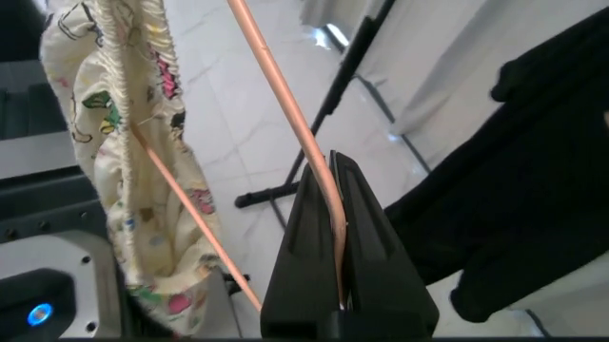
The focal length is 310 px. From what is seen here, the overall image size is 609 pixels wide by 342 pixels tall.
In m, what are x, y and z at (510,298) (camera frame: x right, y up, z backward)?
(0.276, -0.168, -0.399)

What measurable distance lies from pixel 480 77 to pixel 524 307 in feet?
3.208

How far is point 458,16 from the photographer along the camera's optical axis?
1321 millimetres

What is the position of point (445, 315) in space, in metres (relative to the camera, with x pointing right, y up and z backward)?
(0.555, -0.557, -1.170)

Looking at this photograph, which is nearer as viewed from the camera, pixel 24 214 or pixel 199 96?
pixel 24 214

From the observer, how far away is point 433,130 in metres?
1.580

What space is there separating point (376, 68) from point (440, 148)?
63.3 cm

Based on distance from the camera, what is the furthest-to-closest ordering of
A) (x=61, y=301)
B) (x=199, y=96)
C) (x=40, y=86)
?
(x=199, y=96) → (x=40, y=86) → (x=61, y=301)

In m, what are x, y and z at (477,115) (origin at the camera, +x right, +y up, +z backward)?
(0.787, 0.252, -1.364)

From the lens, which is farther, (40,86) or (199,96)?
(199,96)

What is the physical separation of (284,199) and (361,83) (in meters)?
1.020

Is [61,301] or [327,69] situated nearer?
[61,301]

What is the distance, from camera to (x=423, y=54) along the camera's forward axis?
5.023 feet

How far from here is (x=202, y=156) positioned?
123.5 cm

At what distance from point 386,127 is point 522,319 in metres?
1.077

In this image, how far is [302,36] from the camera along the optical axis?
200.6 cm

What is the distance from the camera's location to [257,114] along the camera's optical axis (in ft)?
4.839

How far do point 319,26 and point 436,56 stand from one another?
95.8 centimetres

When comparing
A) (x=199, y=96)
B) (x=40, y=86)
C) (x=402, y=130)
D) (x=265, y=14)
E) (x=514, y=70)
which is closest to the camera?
(x=40, y=86)

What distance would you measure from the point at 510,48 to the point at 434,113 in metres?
0.438

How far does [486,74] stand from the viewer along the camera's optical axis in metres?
1.293

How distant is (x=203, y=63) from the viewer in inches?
60.64

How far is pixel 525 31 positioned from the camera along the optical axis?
1128 mm
